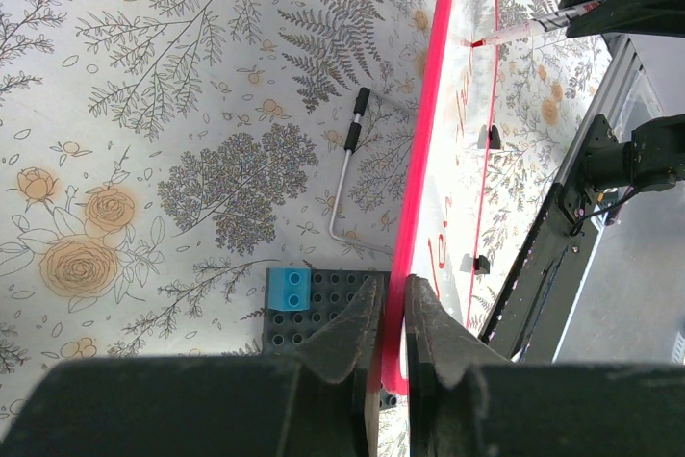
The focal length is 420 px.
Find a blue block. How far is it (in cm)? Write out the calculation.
Position in the image: (288, 279)
Opposite edges: (267, 290), (310, 290)
Apparent size = 310 - 267 = 43 px
Actual size ≈ 3.2 cm
Distance = focal length * actual size / apparent size = 420 * 3.2 / 43 = 31.3 cm
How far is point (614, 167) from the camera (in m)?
0.580
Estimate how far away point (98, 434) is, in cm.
3.0
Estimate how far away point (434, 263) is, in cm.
19.5
